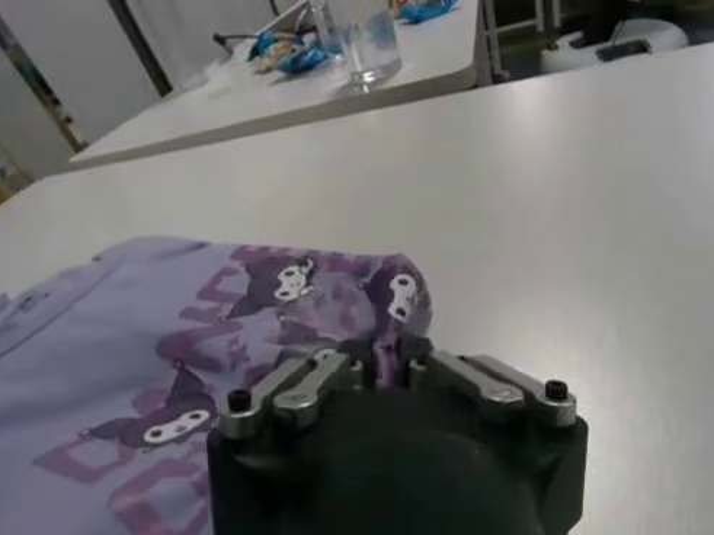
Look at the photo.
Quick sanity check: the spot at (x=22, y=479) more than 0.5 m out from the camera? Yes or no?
No.
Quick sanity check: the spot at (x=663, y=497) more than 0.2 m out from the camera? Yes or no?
No.
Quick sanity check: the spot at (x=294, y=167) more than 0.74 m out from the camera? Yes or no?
No.
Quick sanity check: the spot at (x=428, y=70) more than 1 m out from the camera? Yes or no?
No.
